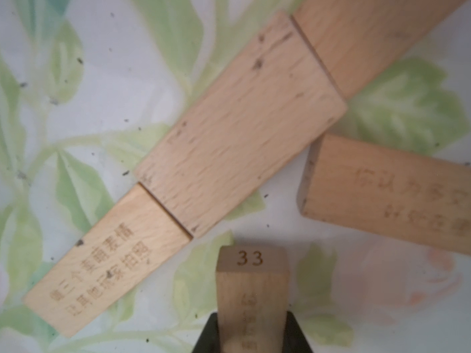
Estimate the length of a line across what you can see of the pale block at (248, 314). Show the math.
True span ≈ 2.5 cm
Edge pixels: (217, 314), (286, 314)
Apparent span = 286 - 217 = 69 px
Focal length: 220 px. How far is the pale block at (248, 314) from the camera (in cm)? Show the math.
Distance = focal length · true span / apparent span = 220 · 2.5 / 69 = 8.0 cm
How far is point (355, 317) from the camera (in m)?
0.102
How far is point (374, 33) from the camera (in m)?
0.058
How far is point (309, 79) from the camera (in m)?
0.061
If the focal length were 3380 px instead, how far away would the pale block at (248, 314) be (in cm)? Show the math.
Distance = focal length · true span / apparent span = 3380 · 2.5 / 69 = 122.5 cm
